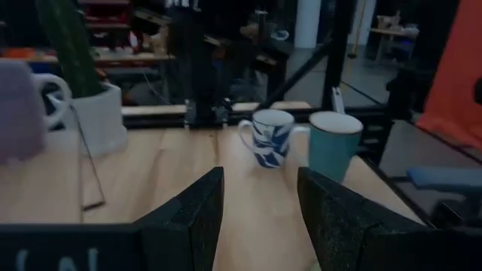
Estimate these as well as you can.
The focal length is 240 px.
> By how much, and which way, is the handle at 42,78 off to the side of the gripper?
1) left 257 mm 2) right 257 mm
1)
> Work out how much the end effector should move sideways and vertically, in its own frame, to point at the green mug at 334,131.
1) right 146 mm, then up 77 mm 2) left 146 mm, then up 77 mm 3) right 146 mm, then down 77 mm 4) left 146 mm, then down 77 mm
3)
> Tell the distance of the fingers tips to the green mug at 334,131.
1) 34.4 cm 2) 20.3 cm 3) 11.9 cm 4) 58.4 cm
1)
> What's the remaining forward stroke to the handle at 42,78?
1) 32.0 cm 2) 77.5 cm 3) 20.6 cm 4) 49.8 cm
3)
